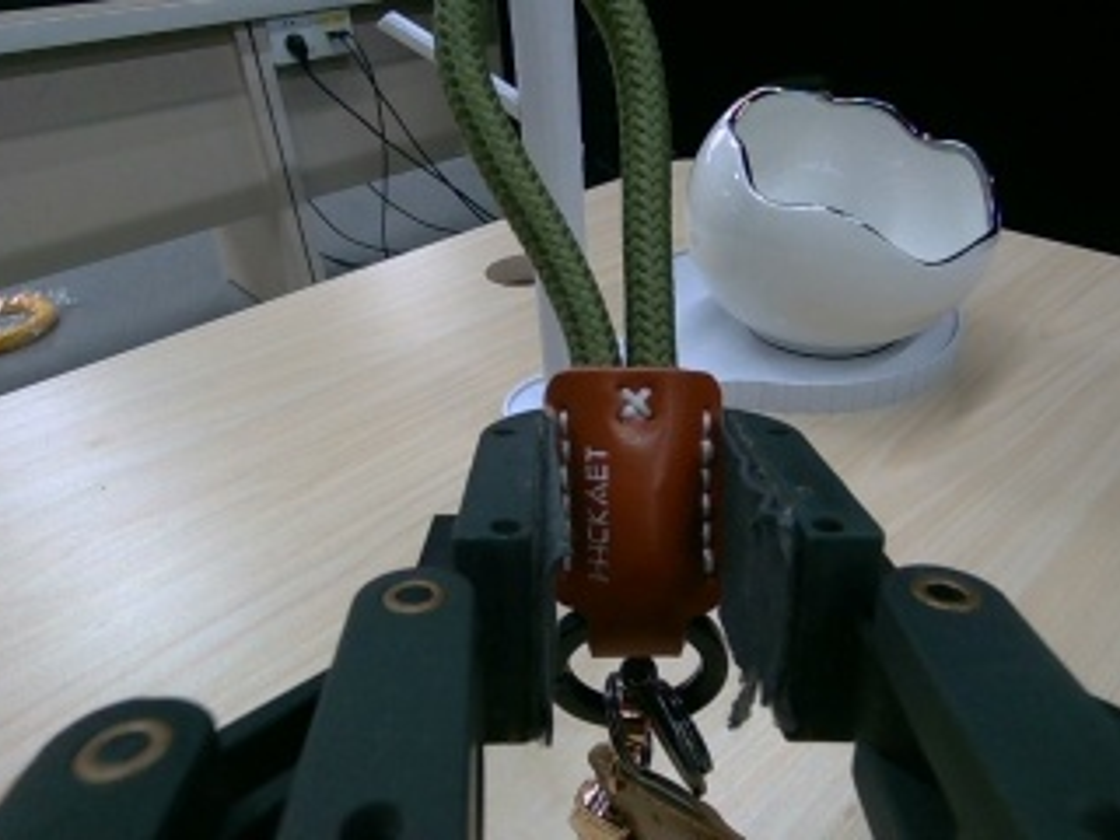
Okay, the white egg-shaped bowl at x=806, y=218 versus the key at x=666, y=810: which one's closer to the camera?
the key

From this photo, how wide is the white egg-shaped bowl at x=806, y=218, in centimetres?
12.4 centimetres

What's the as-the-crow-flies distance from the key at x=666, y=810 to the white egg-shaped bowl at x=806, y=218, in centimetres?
24.7 centimetres

